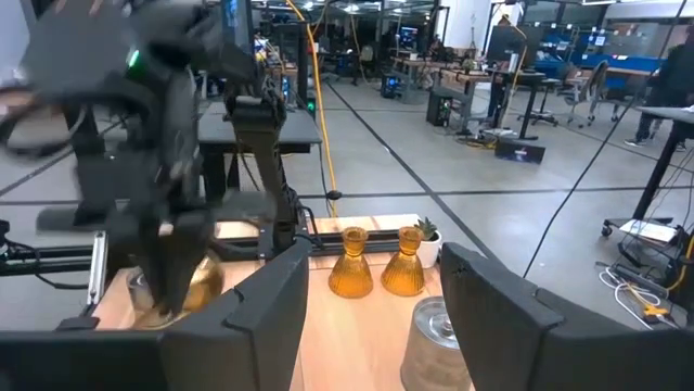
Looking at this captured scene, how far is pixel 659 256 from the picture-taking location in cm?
234.7

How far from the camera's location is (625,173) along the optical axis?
3987mm

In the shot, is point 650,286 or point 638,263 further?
point 638,263

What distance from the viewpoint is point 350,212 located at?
9.607ft

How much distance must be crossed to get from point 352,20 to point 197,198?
6.65 metres

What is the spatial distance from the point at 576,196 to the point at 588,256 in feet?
3.91

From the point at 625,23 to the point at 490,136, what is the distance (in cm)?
266.3

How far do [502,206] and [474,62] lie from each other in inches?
107.51

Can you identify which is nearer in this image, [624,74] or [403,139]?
[403,139]

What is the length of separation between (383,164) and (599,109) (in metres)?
4.58

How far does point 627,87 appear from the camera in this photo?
538.3cm

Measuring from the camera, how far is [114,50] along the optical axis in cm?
22.9

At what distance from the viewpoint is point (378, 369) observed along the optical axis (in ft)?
1.34

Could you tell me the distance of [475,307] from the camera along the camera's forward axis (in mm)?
84

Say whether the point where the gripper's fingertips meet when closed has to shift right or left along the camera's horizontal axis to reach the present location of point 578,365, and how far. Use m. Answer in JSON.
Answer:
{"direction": "right", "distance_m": 0.025}

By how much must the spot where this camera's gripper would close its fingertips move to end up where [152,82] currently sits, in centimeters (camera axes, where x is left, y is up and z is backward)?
(15.3, 10.4, -15.0)

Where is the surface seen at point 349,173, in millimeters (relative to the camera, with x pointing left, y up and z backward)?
(-60, 252, -3695)

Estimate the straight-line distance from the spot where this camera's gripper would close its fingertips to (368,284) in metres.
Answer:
0.44

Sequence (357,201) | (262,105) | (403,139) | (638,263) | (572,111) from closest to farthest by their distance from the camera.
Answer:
(262,105), (638,263), (357,201), (403,139), (572,111)

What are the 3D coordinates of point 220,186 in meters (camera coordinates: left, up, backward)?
(0.440, 0.039, -1.253)

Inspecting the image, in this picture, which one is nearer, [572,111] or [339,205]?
[339,205]

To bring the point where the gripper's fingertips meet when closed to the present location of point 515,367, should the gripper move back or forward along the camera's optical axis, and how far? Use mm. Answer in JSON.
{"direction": "back", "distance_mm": 41}

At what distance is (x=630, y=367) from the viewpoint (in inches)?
1.75

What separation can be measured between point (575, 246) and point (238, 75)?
9.474ft

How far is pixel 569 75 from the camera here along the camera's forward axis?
17.240 ft

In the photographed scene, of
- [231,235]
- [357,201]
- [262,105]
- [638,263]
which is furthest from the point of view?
[357,201]

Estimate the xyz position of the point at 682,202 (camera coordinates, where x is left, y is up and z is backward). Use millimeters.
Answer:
(-3126, -48, -3211)
